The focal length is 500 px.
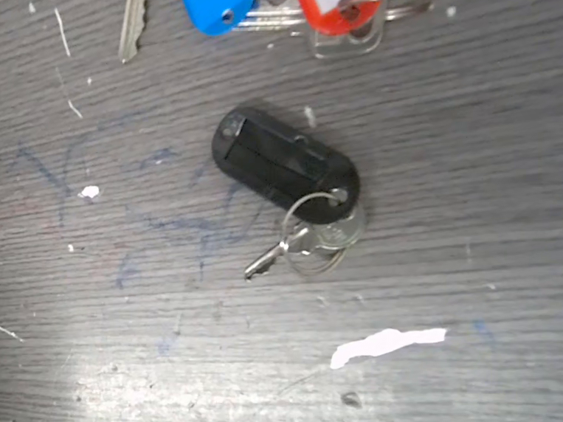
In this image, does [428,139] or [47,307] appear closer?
[428,139]

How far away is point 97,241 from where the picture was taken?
0.608 ft

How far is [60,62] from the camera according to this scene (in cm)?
17.8

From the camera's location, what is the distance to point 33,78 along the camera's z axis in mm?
180

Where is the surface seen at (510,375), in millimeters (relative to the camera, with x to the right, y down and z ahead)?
(63, 46, 174)

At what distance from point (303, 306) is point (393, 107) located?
2.53 inches

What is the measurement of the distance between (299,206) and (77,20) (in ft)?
0.337

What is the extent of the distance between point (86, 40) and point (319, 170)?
0.094m

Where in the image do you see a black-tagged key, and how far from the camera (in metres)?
(285, 173), 0.169 metres

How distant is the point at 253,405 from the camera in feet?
0.608

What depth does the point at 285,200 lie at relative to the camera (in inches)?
6.61

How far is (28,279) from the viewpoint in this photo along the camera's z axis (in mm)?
191

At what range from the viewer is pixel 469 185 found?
0.555 feet

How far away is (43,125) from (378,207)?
0.125m

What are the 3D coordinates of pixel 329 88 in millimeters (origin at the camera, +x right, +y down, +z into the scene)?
(12, -35, 170)

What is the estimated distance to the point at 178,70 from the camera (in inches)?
6.85
